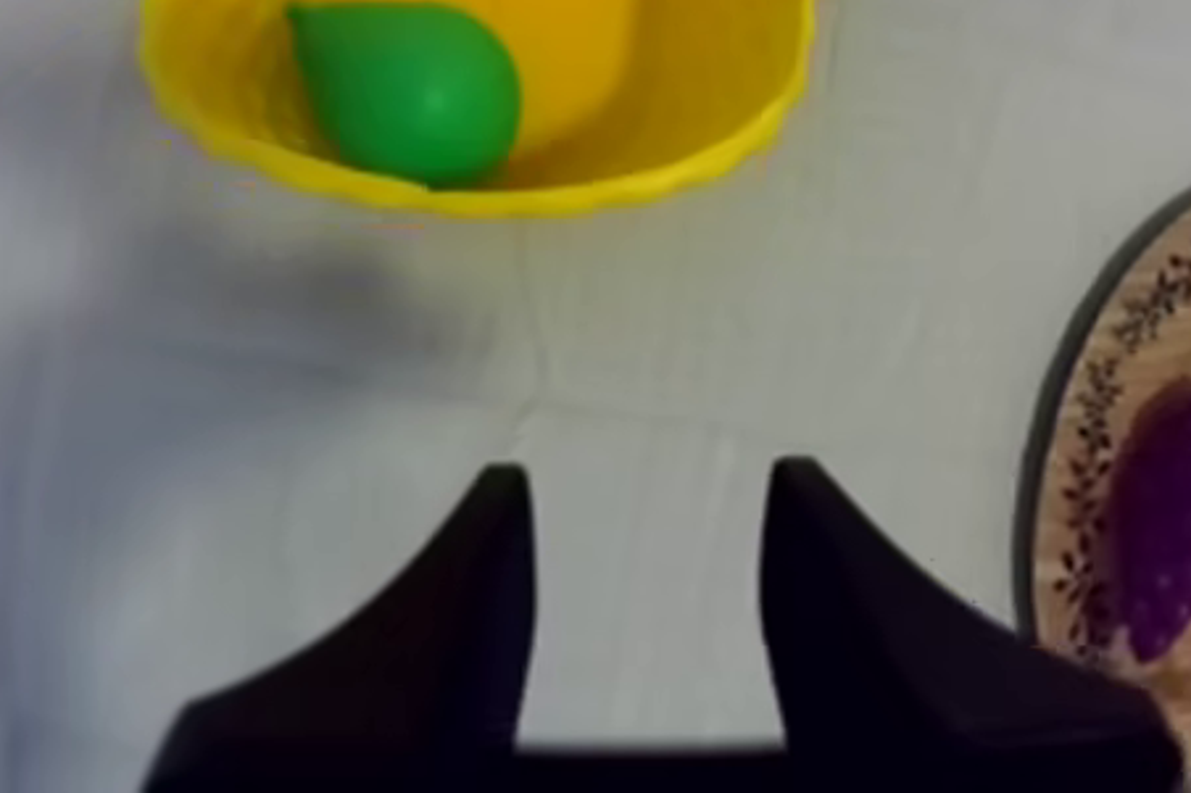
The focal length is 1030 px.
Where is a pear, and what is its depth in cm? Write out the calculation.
Position in the image: (412, 90)
Edge pixels: (309, 96), (517, 96)
Size in the image = 517 − 309 = 208 px
Physical size ≈ 7.4 cm
Distance = focal length × physical size / size in the image = 1030 × 7.4 / 208 = 36.6 cm
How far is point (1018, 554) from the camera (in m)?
0.394
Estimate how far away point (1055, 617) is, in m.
0.384
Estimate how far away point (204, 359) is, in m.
0.364
